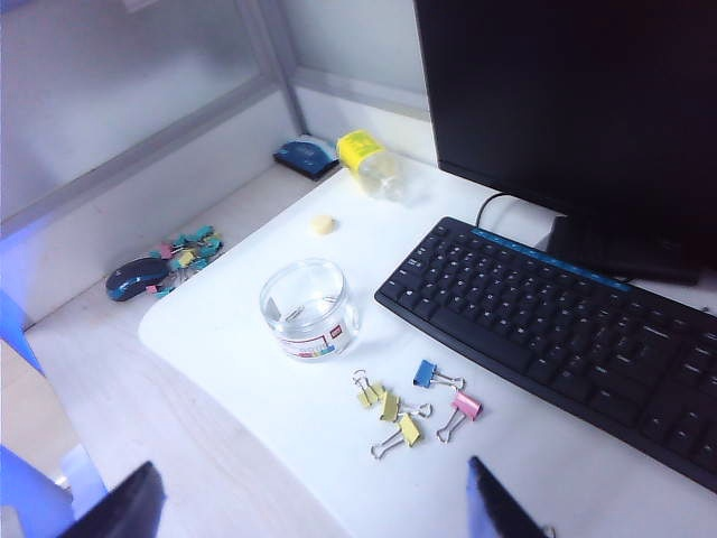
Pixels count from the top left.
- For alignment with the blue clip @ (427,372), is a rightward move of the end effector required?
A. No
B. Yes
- B
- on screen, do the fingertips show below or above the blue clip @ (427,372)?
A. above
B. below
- B
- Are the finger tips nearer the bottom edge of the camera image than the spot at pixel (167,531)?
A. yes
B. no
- B
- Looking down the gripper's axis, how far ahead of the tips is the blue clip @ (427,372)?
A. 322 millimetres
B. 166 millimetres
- A
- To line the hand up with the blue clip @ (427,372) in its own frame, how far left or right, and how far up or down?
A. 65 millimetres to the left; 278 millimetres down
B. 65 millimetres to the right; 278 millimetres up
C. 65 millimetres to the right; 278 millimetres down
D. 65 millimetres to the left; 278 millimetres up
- C
